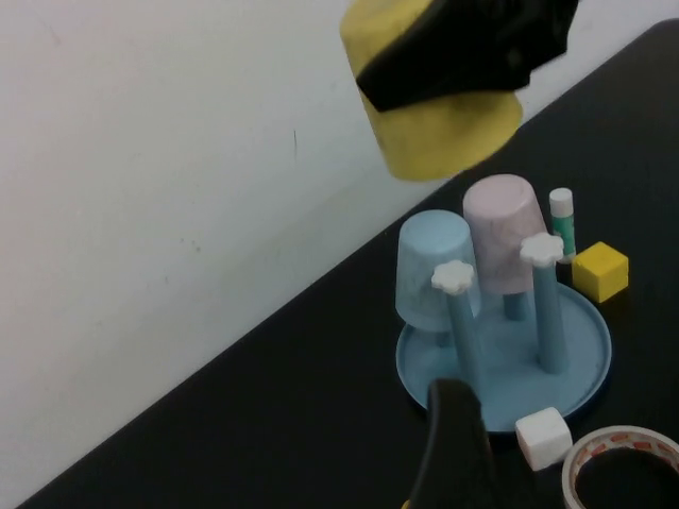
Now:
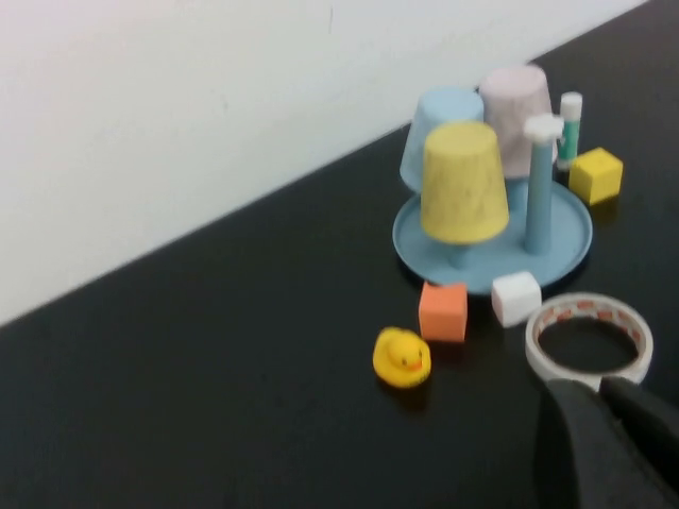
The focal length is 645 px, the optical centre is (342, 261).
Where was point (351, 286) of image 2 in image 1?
[359, 437]
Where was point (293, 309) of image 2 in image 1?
[300, 475]
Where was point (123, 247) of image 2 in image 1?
[109, 419]
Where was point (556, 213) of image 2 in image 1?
[567, 319]
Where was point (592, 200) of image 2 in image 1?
[602, 299]
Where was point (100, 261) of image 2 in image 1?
[85, 441]
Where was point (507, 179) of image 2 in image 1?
[506, 295]
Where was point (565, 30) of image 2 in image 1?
[537, 103]
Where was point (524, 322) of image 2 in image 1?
[557, 466]
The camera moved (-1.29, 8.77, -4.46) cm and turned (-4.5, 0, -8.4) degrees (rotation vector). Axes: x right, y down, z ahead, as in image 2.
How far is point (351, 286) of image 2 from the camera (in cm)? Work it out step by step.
Same point in image 1: (359, 437)
Lens distortion: small
With the camera's turn undone = (359, 437) rotated by (4.5, 0, 8.4) degrees = (337, 384)
Shift in y = 384 - 286 = 98 px
Pixels from centre = 384 - 261 = 123 px
Depth = (focal length * move down - pixels from centre * move ahead) / shift = (645 * 8.77 - 123 * (-4.46)) / 98 = (5656.65 - (-548.58)) / 98 = 6205.23 / 98 = 63.3 cm
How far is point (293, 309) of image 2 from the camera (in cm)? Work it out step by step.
Same point in image 1: (300, 475)
Lens distortion: small
With the camera's turn undone = (300, 475) rotated by (4.5, 0, 8.4) degrees = (274, 412)
Shift in y = 412 - 309 = 103 px
Pixels from centre = 412 - 261 = 151 px
Depth = (focal length * move down - pixels from centre * move ahead) / shift = (645 * 8.77 - 151 * (-4.46)) / 103 = (5656.65 - (-673.46)) / 103 = 6330.11 / 103 = 61.5 cm
